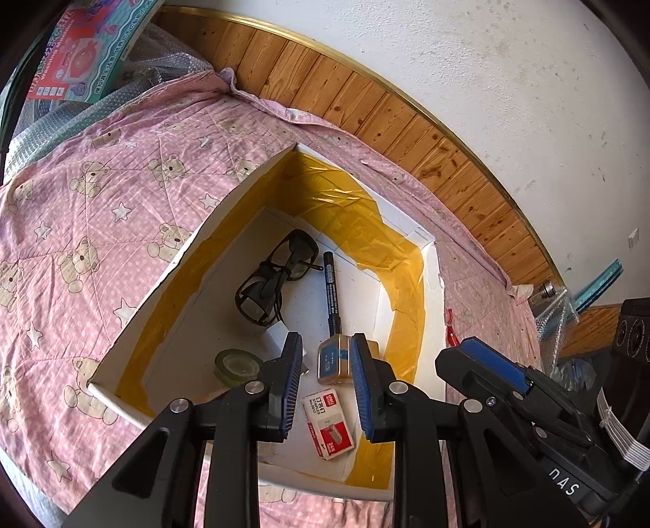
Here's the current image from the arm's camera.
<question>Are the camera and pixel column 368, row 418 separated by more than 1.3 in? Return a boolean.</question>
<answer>true</answer>
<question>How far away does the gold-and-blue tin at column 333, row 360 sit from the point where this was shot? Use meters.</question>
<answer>Roughly 0.239 m.</answer>
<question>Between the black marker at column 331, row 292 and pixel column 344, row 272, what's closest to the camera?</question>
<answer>The black marker at column 331, row 292, I think.</answer>
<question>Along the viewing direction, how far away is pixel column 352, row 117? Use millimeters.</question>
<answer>Pixel column 352, row 117 sits about 534 mm away.</answer>
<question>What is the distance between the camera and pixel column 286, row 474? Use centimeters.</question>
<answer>About 10.1 cm from the camera.</answer>
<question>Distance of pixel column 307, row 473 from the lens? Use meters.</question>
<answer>It's roughly 0.190 m from the lens.</answer>
